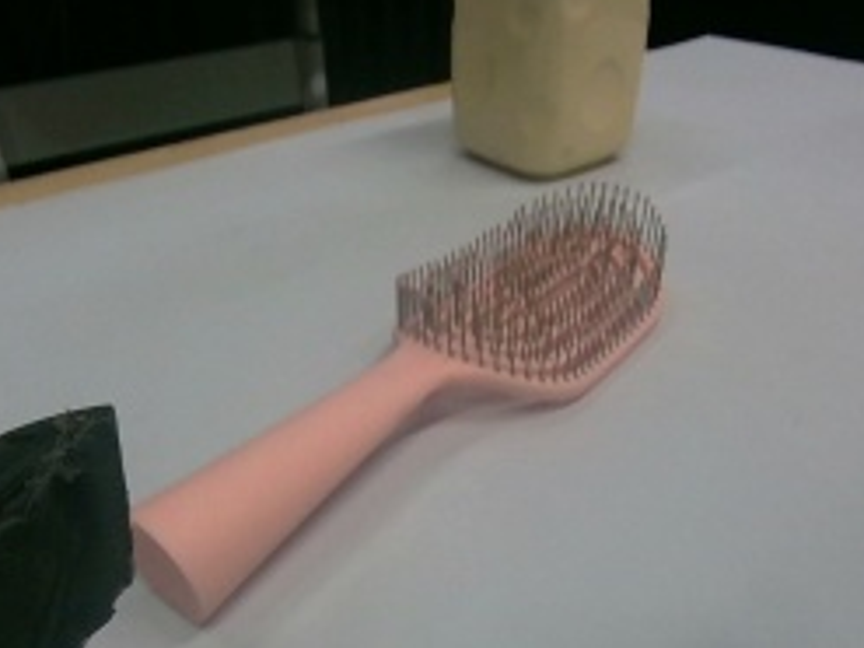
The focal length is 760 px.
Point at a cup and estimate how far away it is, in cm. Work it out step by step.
Position in the image: (547, 75)
Edges: (452, 84), (638, 84)
Size in pixels = 638 − 452 = 186 px
Physical size ≈ 9.8 cm
Depth = focal length × physical size / size in pixels = 760 × 9.8 / 186 = 40.0 cm
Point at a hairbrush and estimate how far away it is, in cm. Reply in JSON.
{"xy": [442, 366], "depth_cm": 22.6}
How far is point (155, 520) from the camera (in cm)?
16.5
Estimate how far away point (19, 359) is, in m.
0.273
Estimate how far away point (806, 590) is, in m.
0.185
